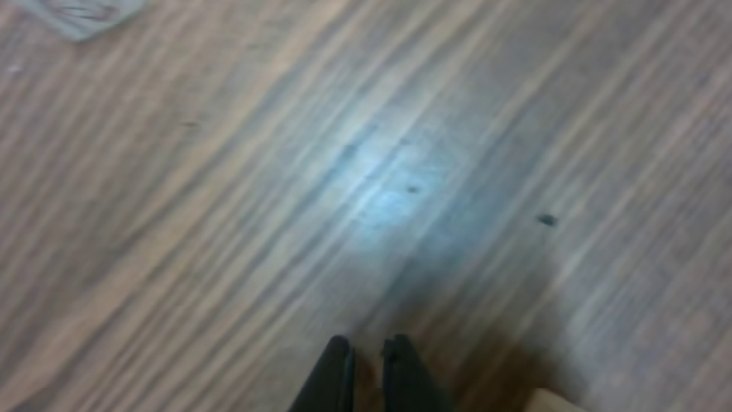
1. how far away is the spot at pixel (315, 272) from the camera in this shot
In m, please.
Somewhere near 0.12m.
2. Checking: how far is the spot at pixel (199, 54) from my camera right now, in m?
About 0.13m from the camera.
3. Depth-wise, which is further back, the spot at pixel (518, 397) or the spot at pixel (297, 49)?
The spot at pixel (297, 49) is further.
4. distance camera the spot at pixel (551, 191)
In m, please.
I'd estimate 0.11m.
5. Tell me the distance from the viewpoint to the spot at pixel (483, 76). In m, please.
Somewhere near 0.12m.
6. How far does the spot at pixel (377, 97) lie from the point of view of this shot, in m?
Roughly 0.12m from the viewpoint.
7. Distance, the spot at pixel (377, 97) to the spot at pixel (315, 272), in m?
About 0.05m apart.
